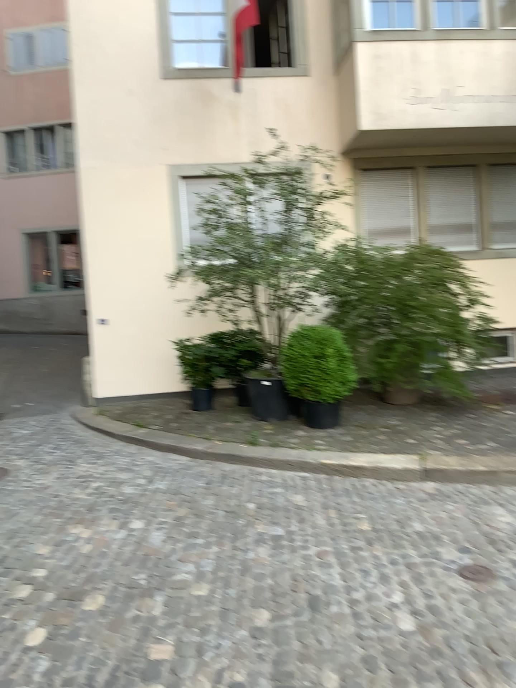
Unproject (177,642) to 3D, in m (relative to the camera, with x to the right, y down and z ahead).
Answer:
(-0.35, 1.30, 2.48)

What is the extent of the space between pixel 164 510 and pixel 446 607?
2066 mm

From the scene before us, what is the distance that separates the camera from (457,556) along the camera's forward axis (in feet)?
10.3

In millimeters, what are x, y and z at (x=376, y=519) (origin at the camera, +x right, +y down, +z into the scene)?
(760, 1146, 3727)

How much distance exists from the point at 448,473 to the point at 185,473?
2167mm

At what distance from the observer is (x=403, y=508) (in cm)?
391

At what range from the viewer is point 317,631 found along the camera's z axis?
2.50m

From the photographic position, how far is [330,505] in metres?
4.01

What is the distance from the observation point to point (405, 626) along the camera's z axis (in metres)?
2.50

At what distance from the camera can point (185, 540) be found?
11.5ft

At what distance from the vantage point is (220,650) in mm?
2412

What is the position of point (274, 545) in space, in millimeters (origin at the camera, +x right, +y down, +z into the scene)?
(89, 1197, 3379)

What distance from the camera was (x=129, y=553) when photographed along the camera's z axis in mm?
3365

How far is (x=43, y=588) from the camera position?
3.01 meters
